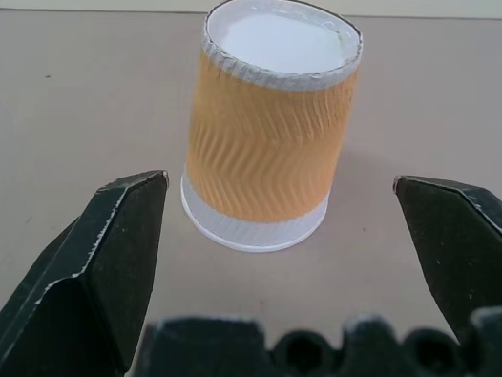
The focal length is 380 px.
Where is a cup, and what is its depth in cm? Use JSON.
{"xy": [277, 135], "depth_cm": 14.2}
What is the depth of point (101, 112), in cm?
22.1
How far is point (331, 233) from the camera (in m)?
0.18
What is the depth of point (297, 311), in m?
0.15
